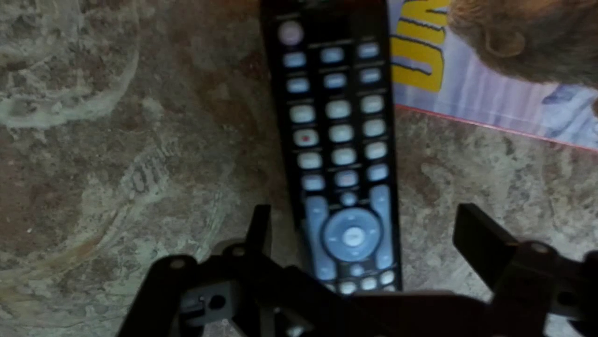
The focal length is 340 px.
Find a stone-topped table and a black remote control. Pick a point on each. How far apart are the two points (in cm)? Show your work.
Stone-topped table: at (154, 178), depth ~ 16.8 cm
Black remote control: at (339, 122), depth ~ 13.3 cm
Gap across the image ~ 9.0 cm
Depth gap = 16.8 - 13.3 = 3.5 cm
Distance = sqrt(gap across the image**2 + depth gap**2) = sqrt(9.0**2 + 3.5**2) = 9.7 cm
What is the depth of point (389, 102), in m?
0.132
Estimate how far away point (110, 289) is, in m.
0.189
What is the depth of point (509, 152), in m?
0.170
